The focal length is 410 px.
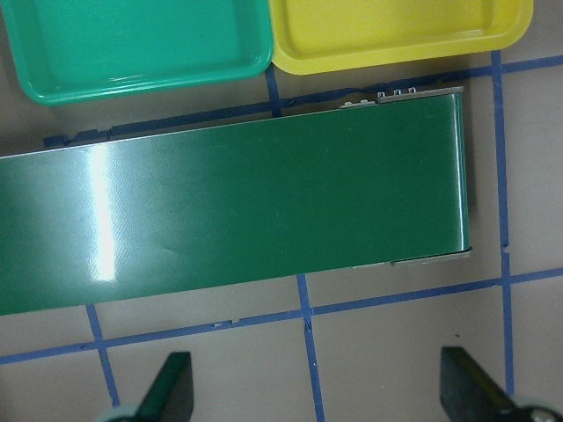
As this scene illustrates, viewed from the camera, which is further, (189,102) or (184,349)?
(184,349)

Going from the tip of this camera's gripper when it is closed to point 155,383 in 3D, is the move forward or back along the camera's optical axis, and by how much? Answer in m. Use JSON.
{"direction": "back", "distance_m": 0.038}

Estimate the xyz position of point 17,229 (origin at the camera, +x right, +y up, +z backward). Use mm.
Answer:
(-249, -17, -381)

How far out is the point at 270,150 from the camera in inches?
14.66

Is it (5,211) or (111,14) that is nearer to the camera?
(5,211)

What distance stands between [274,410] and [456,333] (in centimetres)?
24.1

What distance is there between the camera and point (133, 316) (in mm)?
477

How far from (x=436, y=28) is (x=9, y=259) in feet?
1.571

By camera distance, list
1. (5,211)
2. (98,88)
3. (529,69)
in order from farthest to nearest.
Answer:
1. (529,69)
2. (98,88)
3. (5,211)

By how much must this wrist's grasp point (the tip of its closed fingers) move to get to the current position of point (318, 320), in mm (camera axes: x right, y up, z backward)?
(30, -72, -324)

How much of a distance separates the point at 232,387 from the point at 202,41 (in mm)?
397

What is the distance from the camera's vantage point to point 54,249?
0.386 m

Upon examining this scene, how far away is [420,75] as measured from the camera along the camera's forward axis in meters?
0.429

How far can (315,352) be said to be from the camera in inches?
19.40

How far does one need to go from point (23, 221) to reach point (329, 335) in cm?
34.5

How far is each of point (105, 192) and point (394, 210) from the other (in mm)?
269

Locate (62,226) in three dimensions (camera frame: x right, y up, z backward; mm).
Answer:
(-207, -14, -382)

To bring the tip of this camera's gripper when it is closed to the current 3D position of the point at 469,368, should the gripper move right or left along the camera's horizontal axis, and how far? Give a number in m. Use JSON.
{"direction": "right", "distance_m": 0.046}

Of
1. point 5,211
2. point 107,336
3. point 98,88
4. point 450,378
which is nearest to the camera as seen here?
point 450,378

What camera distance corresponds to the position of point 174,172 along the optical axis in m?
0.375

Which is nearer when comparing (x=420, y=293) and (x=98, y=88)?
(x=98, y=88)

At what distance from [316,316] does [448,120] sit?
26.0cm

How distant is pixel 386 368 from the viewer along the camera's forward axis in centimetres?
50.0

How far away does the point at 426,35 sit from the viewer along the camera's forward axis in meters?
0.419

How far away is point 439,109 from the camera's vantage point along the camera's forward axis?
0.367 metres

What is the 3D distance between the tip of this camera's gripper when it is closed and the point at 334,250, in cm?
23.5

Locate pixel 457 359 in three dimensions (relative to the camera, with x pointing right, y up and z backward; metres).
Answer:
(0.057, -0.048, -0.133)
